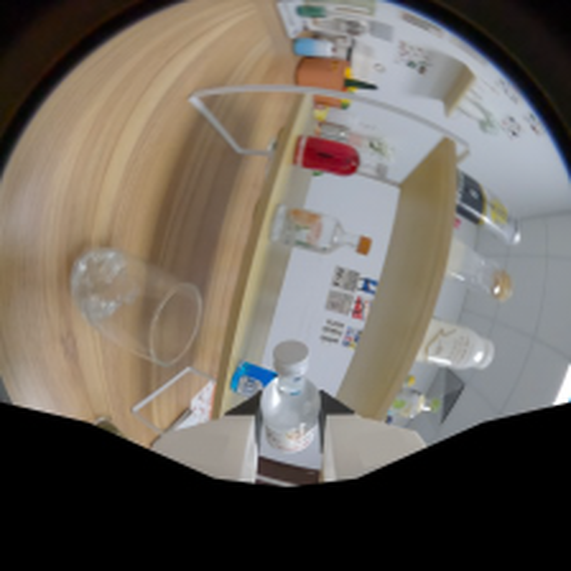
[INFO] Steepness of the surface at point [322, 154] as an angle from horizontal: 90 deg
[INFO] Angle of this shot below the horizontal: 8 deg
